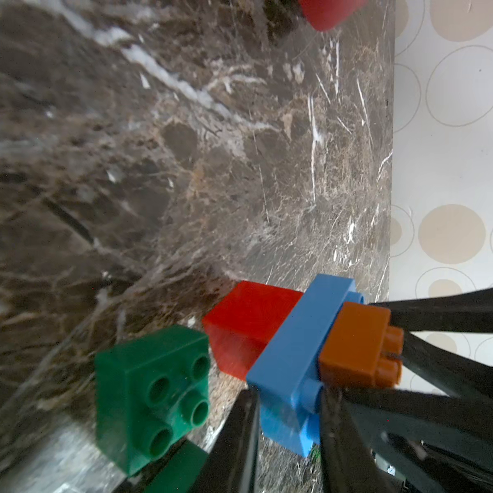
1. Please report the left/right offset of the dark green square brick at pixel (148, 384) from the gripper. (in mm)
My estimate is 41 millimetres to the left.
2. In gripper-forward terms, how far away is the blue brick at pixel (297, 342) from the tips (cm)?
Roughly 1.6 centimetres ahead of the tips.
